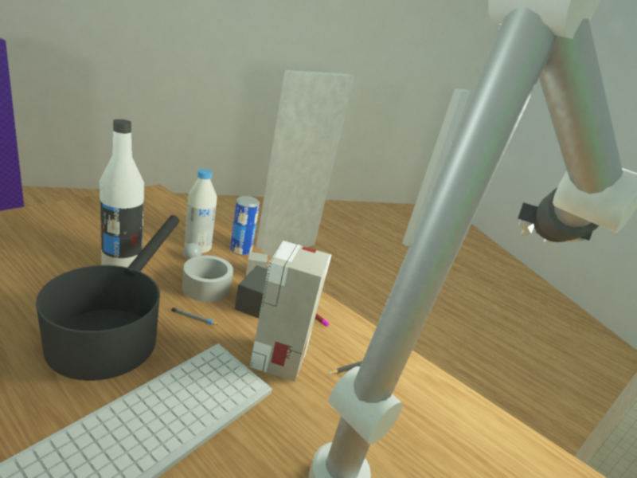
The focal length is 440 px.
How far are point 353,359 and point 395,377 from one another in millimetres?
336

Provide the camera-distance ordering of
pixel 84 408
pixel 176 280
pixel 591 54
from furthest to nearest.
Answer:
pixel 176 280
pixel 84 408
pixel 591 54

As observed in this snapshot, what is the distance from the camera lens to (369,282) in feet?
9.121

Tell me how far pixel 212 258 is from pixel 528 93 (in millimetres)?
697

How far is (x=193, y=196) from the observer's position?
3.115 ft

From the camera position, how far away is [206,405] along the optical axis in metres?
0.633

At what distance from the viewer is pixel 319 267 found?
25.77 inches

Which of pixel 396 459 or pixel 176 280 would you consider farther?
pixel 176 280

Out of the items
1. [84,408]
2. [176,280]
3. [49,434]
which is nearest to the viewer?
[49,434]

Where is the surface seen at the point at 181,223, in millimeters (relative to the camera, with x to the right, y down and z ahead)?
(-347, -39, 1113)

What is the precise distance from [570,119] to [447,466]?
20.16 inches

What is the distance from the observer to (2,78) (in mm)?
1746

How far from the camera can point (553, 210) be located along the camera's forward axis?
20.62 inches

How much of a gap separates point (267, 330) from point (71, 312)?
0.341 metres

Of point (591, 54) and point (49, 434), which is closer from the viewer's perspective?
point (591, 54)

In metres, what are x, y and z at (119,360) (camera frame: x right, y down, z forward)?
(-0.295, 0.180, 0.651)

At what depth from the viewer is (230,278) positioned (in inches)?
34.54

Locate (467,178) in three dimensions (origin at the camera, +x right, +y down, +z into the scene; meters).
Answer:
(0.131, -0.053, 0.387)

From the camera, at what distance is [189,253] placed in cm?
95.2

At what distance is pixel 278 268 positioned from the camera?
2.104ft

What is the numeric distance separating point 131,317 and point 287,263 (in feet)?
1.079

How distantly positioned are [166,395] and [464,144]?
52.7 cm

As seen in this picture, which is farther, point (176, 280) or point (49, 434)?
point (176, 280)
